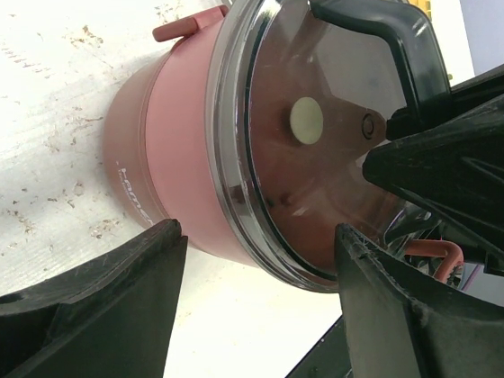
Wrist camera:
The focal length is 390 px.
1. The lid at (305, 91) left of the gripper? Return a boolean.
False
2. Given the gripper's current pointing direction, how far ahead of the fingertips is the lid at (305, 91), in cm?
4.4cm.
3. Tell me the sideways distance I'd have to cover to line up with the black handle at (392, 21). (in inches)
1.9in right.
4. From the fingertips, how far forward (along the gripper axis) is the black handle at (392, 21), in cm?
4.9cm.
